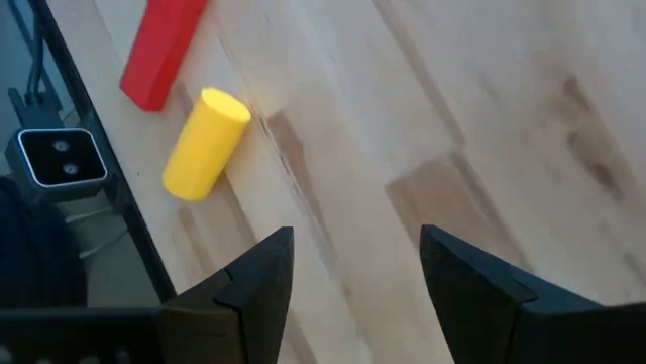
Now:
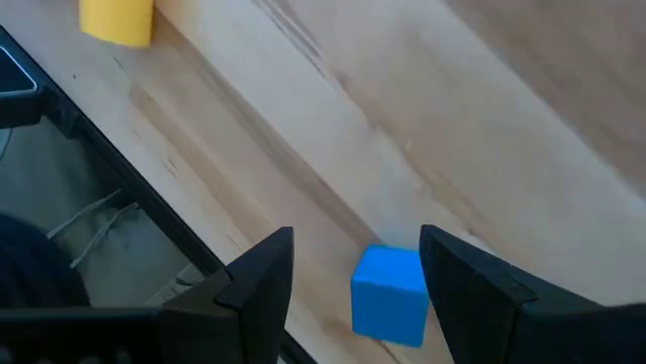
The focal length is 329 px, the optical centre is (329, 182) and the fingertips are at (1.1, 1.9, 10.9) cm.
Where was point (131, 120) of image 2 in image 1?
[172, 229]
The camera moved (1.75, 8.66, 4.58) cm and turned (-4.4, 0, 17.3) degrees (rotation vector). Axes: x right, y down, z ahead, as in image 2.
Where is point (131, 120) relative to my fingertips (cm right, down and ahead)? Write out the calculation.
In image 1: (172, 229)
Lens distortion: small
Corrected for the turn = (172, 229) rotated by (4.4, 0, -17.3) degrees = (191, 248)
Shift in y = 248 − 120 = 128 px
Pixels from centre = 248 − 182 = 66 px
Depth = (focal length × move down − pixels from centre × move ahead) / shift = (329 × 8.66 − 66 × 4.58) / 128 = (2849.14 − 302.28) / 128 = 2546.86 / 128 = 19.9 cm
Right of the camera = (x − centre x) × depth / focal length = (131 − 329) × 19.9 / 329 = -12.0 cm
Down from the camera = (y − centre y) × depth / focal length = (120 − 182) × 19.9 / 329 = -3.8 cm
Offset = (right, down, depth) − fingertips = (-12.0, -3.8, 19.9) − (1.1, 1.9, 10.9) = (-13.1, -5.7, 9.0) cm
Is that point where the fingertips would close? no
